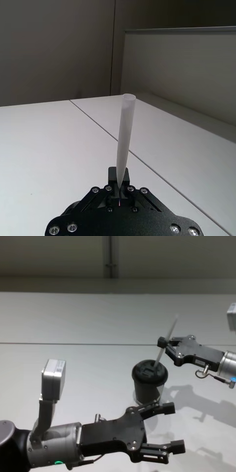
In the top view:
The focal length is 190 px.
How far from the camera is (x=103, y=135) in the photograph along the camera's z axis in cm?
60.3

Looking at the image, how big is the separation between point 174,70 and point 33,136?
27.32 inches

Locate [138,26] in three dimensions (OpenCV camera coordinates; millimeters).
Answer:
(154, -684, 1445)

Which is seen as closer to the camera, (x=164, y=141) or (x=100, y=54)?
(x=164, y=141)

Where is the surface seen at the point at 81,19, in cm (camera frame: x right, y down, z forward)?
(-24.0, -64.5, 124.4)

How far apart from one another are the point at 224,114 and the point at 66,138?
0.589 meters

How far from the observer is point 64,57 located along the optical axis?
1.292 metres

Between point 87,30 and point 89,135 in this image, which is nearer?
point 89,135

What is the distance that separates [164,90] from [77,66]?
2.213ft

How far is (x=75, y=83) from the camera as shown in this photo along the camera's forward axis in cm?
140.7

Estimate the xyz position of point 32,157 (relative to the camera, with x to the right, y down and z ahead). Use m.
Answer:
(-0.211, 0.098, 0.462)

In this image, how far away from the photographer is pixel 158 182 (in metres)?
0.423

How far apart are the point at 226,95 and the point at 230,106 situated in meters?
0.043

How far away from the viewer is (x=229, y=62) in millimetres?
702

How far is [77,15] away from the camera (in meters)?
1.223

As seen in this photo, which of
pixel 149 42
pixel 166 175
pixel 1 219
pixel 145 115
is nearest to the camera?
pixel 1 219

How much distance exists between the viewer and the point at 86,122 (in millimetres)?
686

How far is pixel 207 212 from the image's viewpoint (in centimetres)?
37.1

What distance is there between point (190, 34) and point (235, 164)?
562 millimetres

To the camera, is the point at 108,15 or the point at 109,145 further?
the point at 108,15

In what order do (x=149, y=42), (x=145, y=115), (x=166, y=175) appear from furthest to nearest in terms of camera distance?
(x=149, y=42), (x=145, y=115), (x=166, y=175)

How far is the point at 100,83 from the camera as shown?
150.7 cm

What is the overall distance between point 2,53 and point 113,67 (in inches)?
30.05
